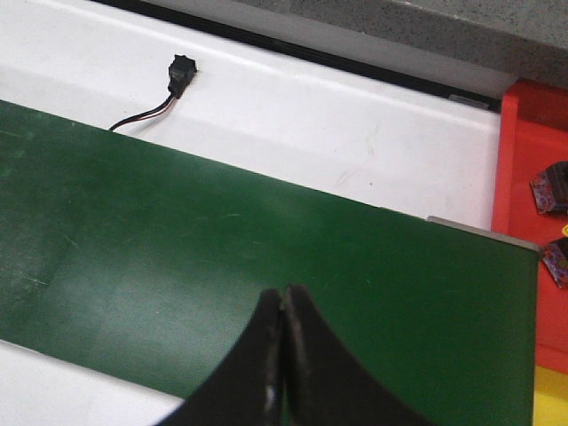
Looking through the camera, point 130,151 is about three hundred six millimetres away.
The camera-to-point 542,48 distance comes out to three hundred forty-three millimetres.
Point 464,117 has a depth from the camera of four hundred eighteen millimetres.
